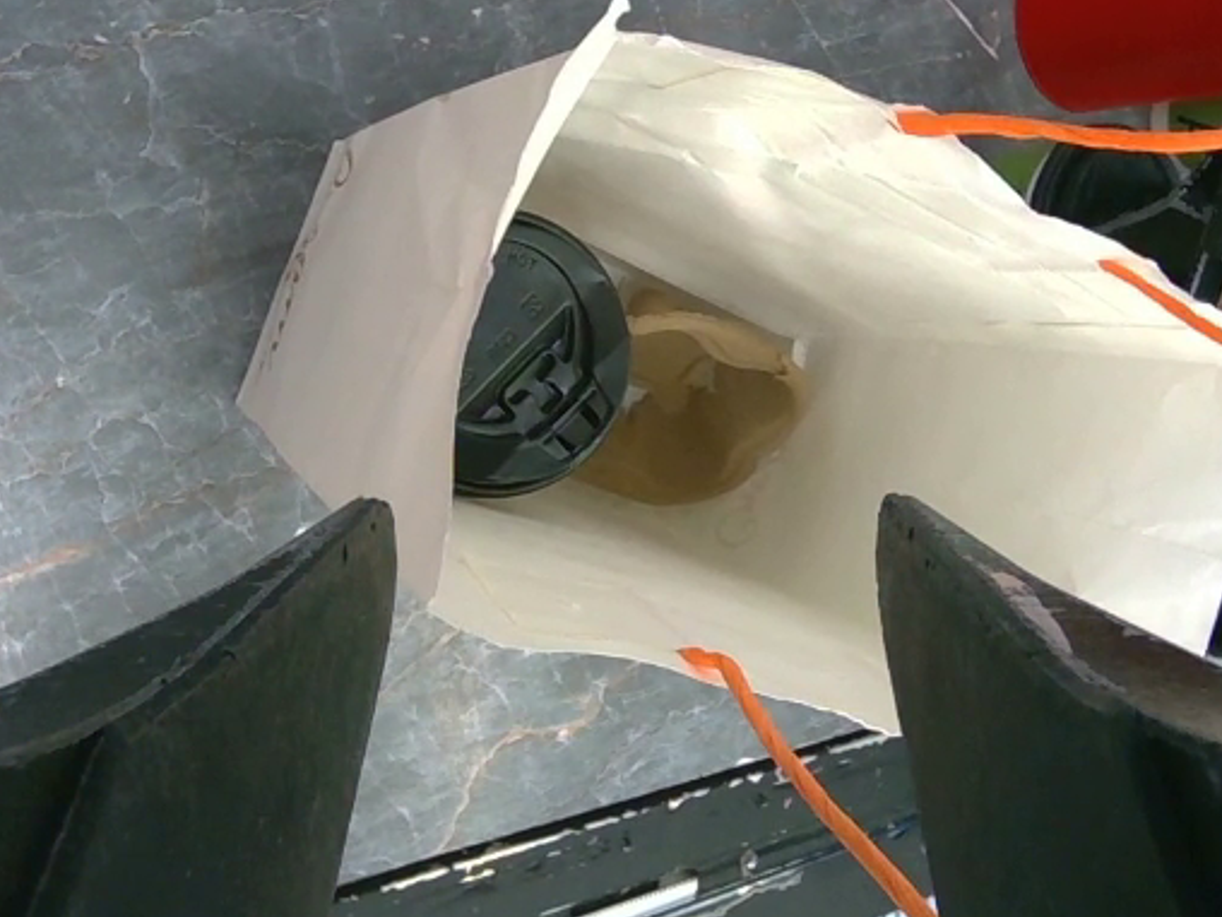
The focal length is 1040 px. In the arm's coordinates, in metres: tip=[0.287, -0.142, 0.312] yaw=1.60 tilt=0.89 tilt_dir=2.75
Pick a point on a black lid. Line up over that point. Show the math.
Black lid: pixel (547, 355)
Where the gripper would land: (291, 367)
Gap right in the picture ≈ 0.057 m
Gap up in the picture ≈ 0.010 m
Picture right, in the arm's axes = (cos(yaw), sin(yaw)) = (cos(1.60), sin(1.60)) = (-0.029, 1.000)
Picture up, in the arm's axes = (-sin(yaw), cos(yaw)) = (-1.000, -0.029)
Move = gap right × picture right + gap up × picture up = 0.057 × (-0.029, 1.000) + 0.010 × (-1.000, -0.029) = (-0.012, 0.057) m
Goal = tip + move = (0.287, -0.142) + (-0.012, 0.057) = (0.275, -0.085) m
Length of the move = √((-0.012)² + 0.057²) = 0.058 m
Lined up before moving (within 0.02 m)? 0.058 ≥ 0.02, so no
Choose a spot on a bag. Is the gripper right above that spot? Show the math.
Bag: pixel (1006, 393)
Where the gripper would land: (291, 367)
Gap right in the picture ≈ 0.192 m
Gap up in the picture ≈ -0.003 m
Picture right, in the arm's axes = (cos(yaw), sin(yaw)) = (cos(1.60), sin(1.60)) = (-0.029, 1.000)
Picture up, in the arm's axes = (-sin(yaw), cos(yaw)) = (-1.000, -0.029)
Move = gap right × picture right + gap up × picture up = 0.192 × (-0.029, 1.000) + (-0.003) × (-1.000, -0.029) = (-0.003, 0.192) m
Goal = tip + move = (0.287, -0.142) + (-0.003, 0.192) = (0.284, 0.050) m
Length of the move = √((-0.003)² + 0.192²) = 0.192 m
Lined up (within 0.02 m)? 0.192 ≥ 0.02, so no
